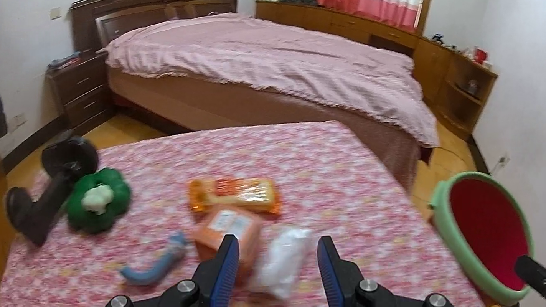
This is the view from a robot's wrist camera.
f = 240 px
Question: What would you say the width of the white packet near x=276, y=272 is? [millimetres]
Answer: About 32 mm

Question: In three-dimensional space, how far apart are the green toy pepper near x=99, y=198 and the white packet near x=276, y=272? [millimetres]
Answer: About 195 mm

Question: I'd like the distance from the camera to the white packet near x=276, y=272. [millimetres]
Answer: About 176 mm

